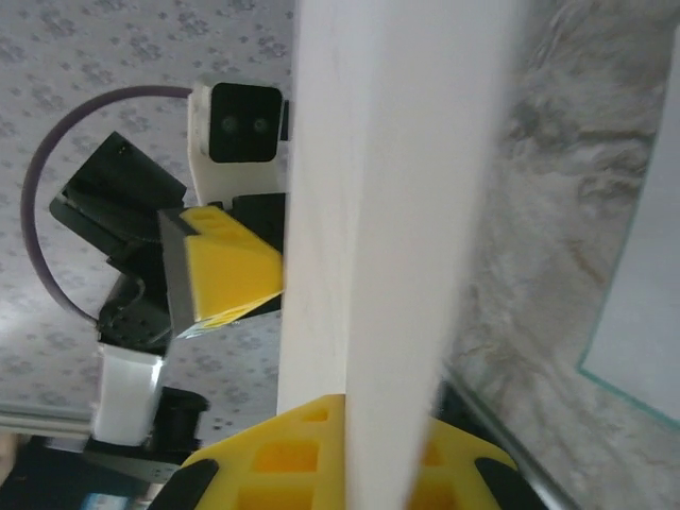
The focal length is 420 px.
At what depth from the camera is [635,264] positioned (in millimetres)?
346

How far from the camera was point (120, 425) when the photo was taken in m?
0.42

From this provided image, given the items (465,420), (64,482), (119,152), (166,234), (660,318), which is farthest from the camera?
(64,482)

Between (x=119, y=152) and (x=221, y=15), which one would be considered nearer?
(x=119, y=152)

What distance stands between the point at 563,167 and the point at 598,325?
0.606 ft

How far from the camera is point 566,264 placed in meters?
0.42

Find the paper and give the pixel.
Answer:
[383, 213]

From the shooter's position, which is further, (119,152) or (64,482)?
(64,482)

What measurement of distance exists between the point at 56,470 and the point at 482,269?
2.949ft

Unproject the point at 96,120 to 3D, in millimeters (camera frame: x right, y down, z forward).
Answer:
(-399, -220, 669)

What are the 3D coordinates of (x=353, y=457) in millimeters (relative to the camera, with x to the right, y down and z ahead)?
(2, 32, 65)

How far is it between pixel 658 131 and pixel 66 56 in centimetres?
79.0

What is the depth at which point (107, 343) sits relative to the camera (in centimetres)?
34.4

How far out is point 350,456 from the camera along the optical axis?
2.60 inches

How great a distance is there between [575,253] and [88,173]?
42.8 cm

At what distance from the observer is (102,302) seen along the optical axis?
739mm

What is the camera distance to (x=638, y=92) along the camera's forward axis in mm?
378

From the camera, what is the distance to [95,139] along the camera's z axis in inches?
26.54
